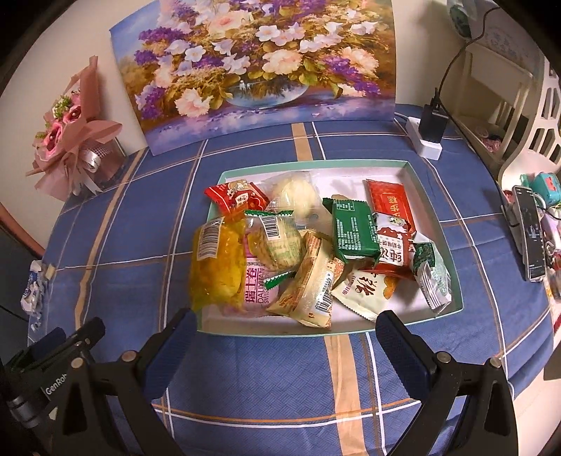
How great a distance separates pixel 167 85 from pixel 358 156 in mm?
423

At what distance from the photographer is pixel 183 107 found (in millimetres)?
359

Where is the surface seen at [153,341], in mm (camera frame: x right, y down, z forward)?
(-55, 40, 73)

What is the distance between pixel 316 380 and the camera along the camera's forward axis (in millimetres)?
184

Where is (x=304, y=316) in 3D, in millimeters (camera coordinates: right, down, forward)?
(19, 65, 190)

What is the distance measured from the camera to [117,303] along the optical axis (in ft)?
0.826

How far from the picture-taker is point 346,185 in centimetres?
30.0

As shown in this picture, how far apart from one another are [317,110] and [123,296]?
50.0 cm

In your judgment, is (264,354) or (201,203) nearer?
(264,354)

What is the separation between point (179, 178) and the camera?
14.56 inches

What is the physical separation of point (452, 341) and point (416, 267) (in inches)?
4.42

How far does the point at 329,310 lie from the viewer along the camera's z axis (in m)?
0.192

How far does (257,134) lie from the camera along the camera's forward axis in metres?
0.404

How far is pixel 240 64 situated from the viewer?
0.302 metres

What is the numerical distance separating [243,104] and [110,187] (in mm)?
404

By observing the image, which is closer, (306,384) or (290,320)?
(306,384)

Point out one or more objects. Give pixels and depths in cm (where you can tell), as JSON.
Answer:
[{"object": "mint-rimmed white tray", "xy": [431, 219], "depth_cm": 23.4}, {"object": "flower painting", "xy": [259, 70], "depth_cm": 31.6}, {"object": "yellow packet", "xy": [217, 270], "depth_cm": 18.5}, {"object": "phone", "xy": [531, 235]}, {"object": "green patterned packet", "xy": [433, 274], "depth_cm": 15.5}, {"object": "charger block", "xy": [430, 130], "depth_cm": 28.1}]
